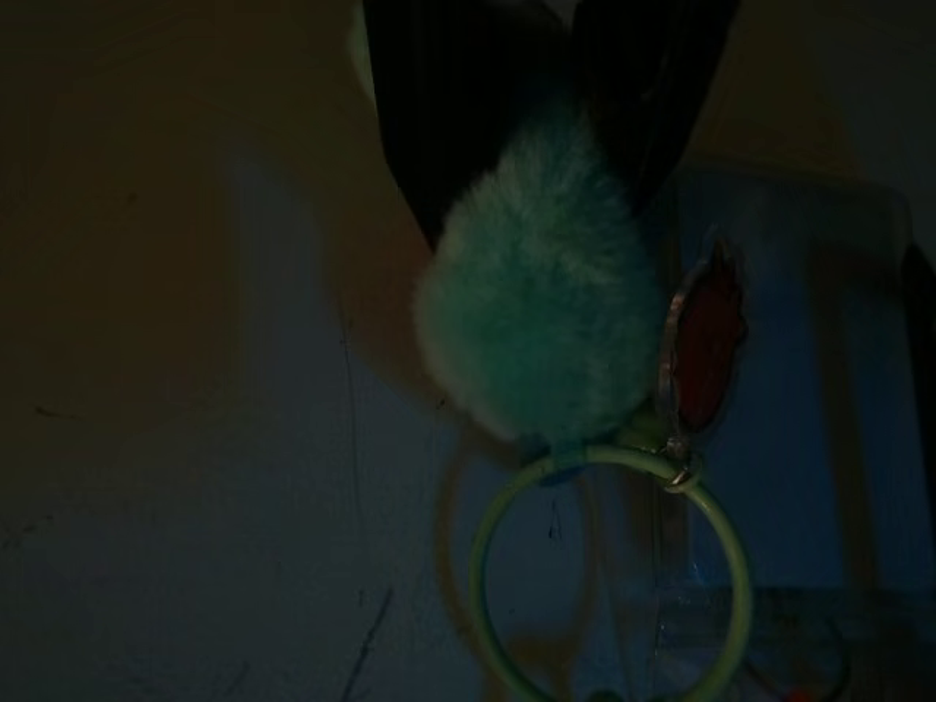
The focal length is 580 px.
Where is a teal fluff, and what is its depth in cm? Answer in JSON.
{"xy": [541, 310], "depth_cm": 7.5}
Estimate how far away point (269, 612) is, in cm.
9.9
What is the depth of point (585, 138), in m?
0.072
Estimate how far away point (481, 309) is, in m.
0.078
